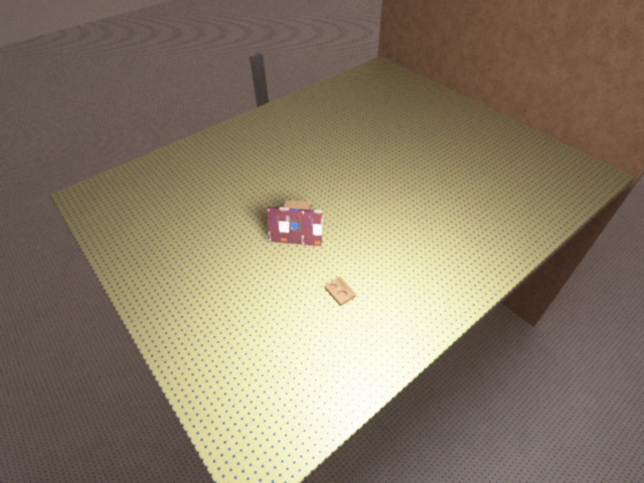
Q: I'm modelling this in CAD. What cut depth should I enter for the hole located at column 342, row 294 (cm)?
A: 0.7
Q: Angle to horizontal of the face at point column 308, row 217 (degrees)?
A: 72
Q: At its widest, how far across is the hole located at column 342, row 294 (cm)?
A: 2.3
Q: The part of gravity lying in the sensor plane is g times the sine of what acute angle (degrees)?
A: 42
